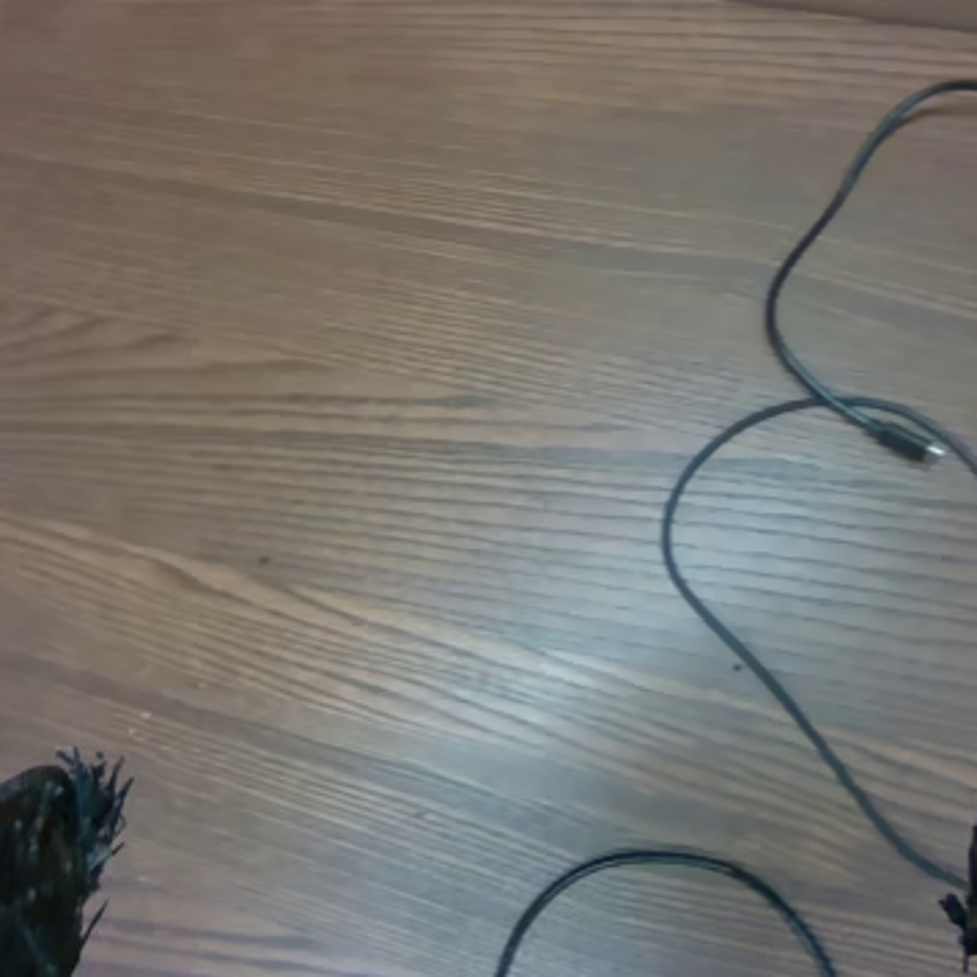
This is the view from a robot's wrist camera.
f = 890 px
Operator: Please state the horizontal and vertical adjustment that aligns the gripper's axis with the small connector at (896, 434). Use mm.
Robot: right 171 millimetres; down 86 millimetres
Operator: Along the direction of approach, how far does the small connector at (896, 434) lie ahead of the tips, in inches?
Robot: about 13.3 inches
